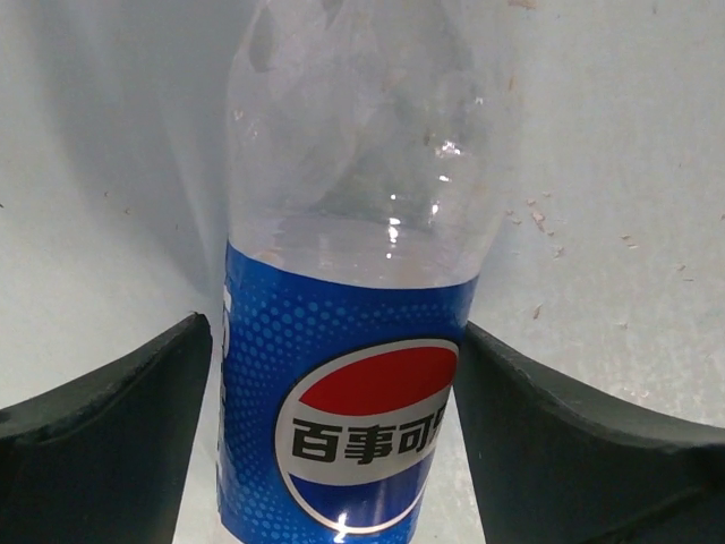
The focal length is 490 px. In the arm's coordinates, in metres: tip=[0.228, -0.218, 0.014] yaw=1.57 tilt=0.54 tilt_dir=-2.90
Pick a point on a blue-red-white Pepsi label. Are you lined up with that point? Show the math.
Blue-red-white Pepsi label: pixel (341, 350)
Going straight down, the gripper lands at: (324, 330)
Offset right in the picture ≈ 0.009 m
Offset up in the picture ≈ 0.015 m (measured in the arm's xy plane; from this camera angle, the point appears below the landing spot)
Picture right, in the arm's axes = (cos(yaw), sin(yaw)) = (cos(1.57), sin(1.57)) = (0.001, 1.000)
Picture up, in the arm's axes = (-sin(yaw), cos(yaw)) = (-1.000, 0.001)
Move = offset right × picture right + offset up × picture up = 0.009 × (0.001, 1.000) + 0.015 × (-1.000, 0.001) = (-0.015, 0.009) m
Target = tip + move = (0.228, -0.218) + (-0.015, 0.009) = (0.213, -0.209) m
Length of the move = √((-0.015)² + 0.009²) = 0.017 m
Lined up (within 0.02 m)? 0.017 < 0.02, so yes
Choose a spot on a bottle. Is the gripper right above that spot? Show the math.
Bottle: pixel (364, 192)
Going straight down, the gripper lands at: (324, 330)
Offset right in the picture ≈ 0.010 m
Offset up in the picture ≈ 0.042 m
Picture right, in the arm's axes = (cos(yaw), sin(yaw)) = (cos(1.57), sin(1.57)) = (0.001, 1.000)
Picture up, in the arm's axes = (-sin(yaw), cos(yaw)) = (-1.000, 0.001)
Move = offset right × picture right + offset up × picture up = 0.010 × (0.001, 1.000) + 0.042 × (-1.000, 0.001) = (-0.042, 0.010) m
Target = tip + move = (0.228, -0.218) + (-0.042, 0.010) = (0.186, -0.208) m
Length of the move = √((-0.042)² + 0.010²) = 0.043 m
Lined up (within 0.02 m)? 0.043 ≥ 0.02, so no
